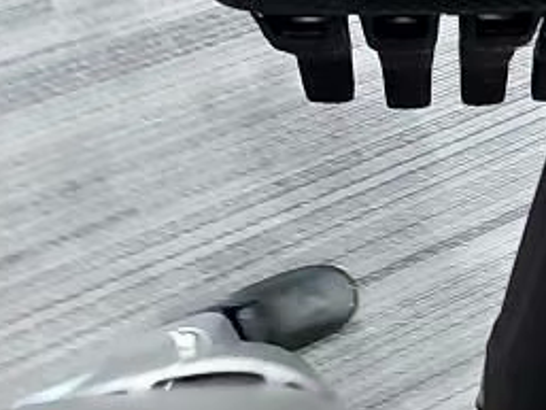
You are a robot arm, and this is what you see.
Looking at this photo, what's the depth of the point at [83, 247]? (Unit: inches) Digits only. 24.8
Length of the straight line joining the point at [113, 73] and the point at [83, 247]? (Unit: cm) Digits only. 15.8
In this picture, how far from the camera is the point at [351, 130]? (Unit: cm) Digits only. 60.8
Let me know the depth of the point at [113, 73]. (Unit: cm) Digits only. 63.9
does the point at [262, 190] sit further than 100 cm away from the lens no
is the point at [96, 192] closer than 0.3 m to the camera no
